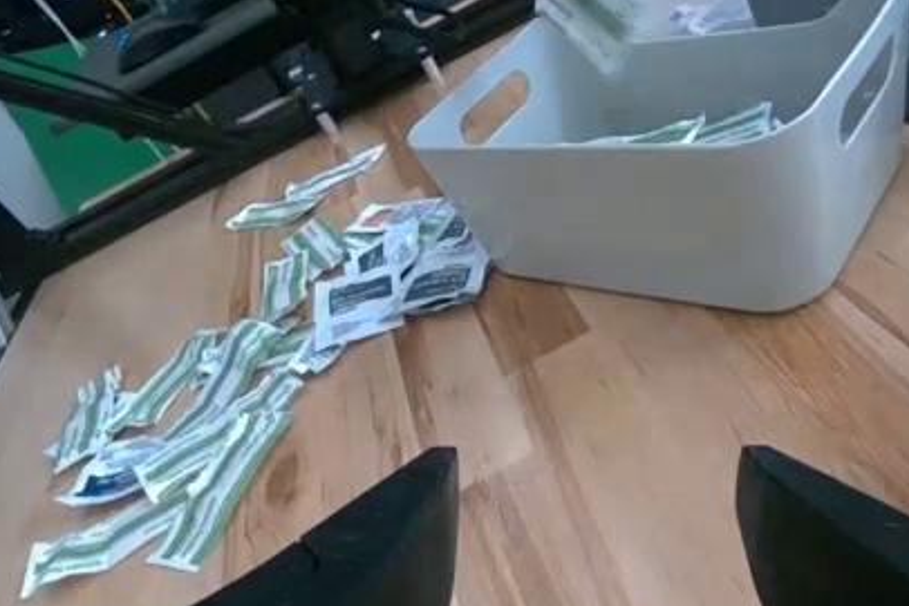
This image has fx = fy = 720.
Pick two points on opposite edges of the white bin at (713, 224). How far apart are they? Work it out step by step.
Actual span ~ 19.0 cm
Edge pixels: (460, 203), (900, 119)
Span in pixels = sqrt((900 - 460)**2 + (203 - 119)**2) = 448 px
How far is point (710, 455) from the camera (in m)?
0.248
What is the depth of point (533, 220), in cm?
31.7
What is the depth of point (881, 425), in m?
0.231
